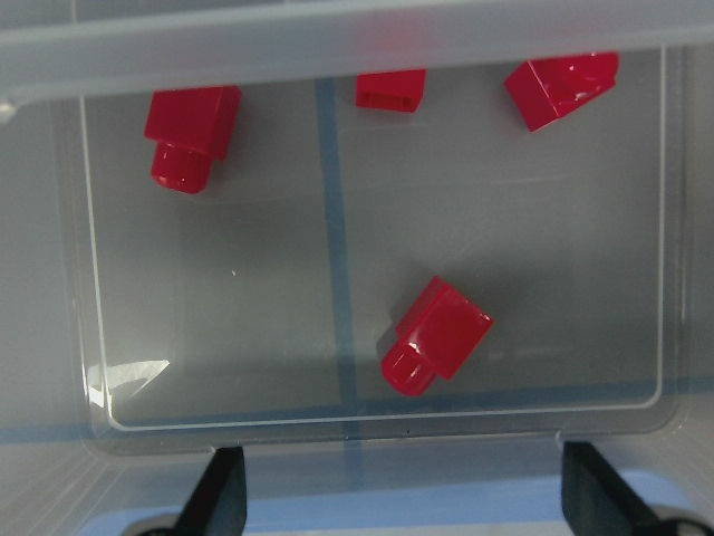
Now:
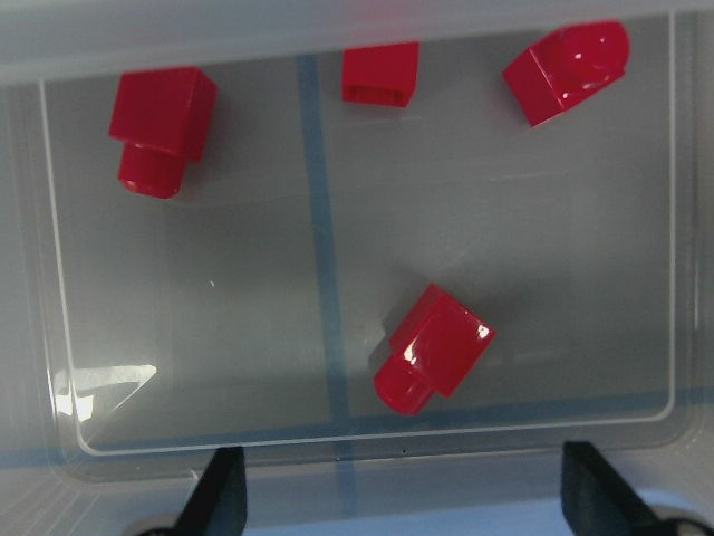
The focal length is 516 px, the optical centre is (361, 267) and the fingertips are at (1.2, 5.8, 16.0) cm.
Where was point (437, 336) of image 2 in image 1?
[440, 323]
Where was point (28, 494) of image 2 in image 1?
[61, 465]
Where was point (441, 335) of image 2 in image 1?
[443, 322]
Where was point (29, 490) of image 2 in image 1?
[61, 462]
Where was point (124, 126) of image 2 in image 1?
[158, 127]
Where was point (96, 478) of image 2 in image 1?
[123, 452]
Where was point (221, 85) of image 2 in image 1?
[246, 92]
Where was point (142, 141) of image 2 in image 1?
[174, 141]
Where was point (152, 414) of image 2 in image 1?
[175, 395]
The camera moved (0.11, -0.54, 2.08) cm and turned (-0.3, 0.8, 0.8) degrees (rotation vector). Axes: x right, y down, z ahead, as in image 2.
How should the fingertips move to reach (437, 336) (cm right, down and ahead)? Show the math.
In image 1: (440, 323)
Lens distortion: small
Without the rotation = (440, 323) rotated by (0.3, -0.8, -0.8) degrees = (433, 319)
Shift in y = 319 - 336 = -17 px
Pixels from centre = 319 - 267 = 52 px
Depth = (focal length * move down - pixels from centre * move ahead) / shift = (516 * (-0.54) - 52 * 2.08) / (-17) = (-278.64 - 108.16) / (-17) = -386.8 / (-17) = 22.8 cm
Right of the camera = (x - centre x) * depth / focal length = (437 - 361) * 22.8 / 516 = 3.4 cm
Down from the camera = (y - centre y) * depth / focal length = (336 - 267) * 22.8 / 516 = 3.0 cm
From the fingertips = (right, down, depth) - fingertips = (3.4, 3.0, 22.8) - (1.2, 5.8, 16.0) = (2.2, -2.8, 6.8) cm
Would the fingertips close on that exact spot? no
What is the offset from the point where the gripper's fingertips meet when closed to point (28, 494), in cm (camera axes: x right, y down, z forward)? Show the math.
In image 1: (61, 465)
Lens distortion: small
Without the rotation = (61, 465) rotated by (0.3, -0.8, -0.8) degrees = (55, 468)
Shift in x = 55 - 28 = 27 px
Pixels from centre = 55 - 361 = -306 px
Depth = (focal length * move right - pixels from centre * move ahead) / shift = (516 * 0.11 - (-306) * 2.08) / 27 = (56.76 - (-636.48)) / 27 = 693.24 / 27 = 25.7 cm
Right of the camera = (x - centre x) * depth / focal length = (28 - 361) * 25.7 / 516 = -16.6 cm
Down from the camera = (y - centre y) * depth / focal length = (494 - 267) * 25.7 / 516 = 11.3 cm
From the fingertips = (right, down, depth) - fingertips = (-16.6, 11.3, 25.7) - (1.2, 5.8, 16.0) = (-17.8, 5.5, 9.7) cm
Would the fingertips close on that exact spot? no
